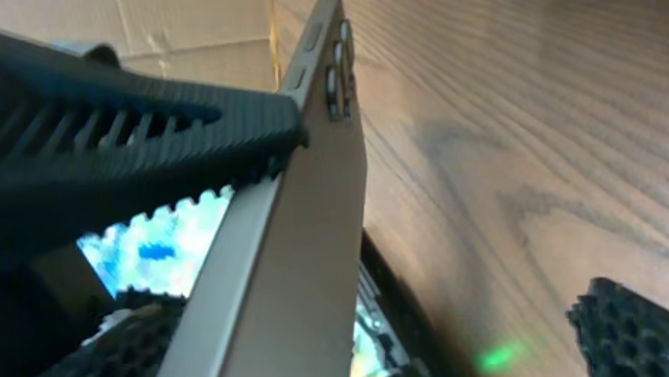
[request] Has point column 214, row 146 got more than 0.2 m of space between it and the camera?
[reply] Nope
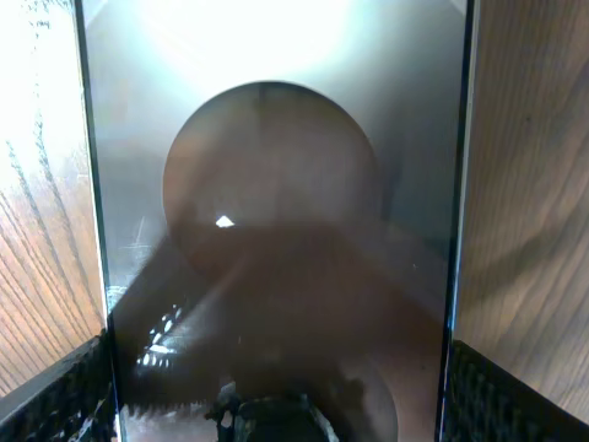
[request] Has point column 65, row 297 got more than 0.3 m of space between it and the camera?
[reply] Nope
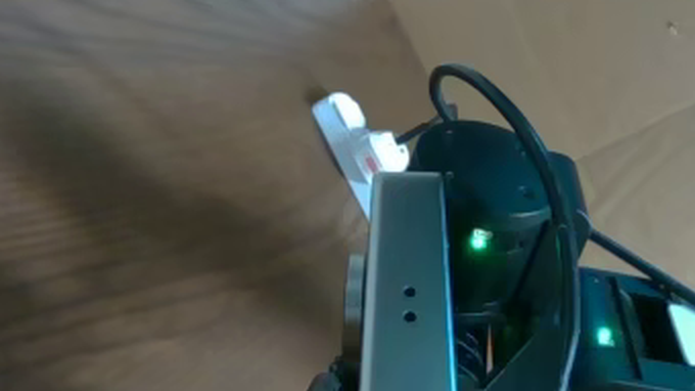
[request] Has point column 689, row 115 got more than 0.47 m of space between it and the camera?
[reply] Yep
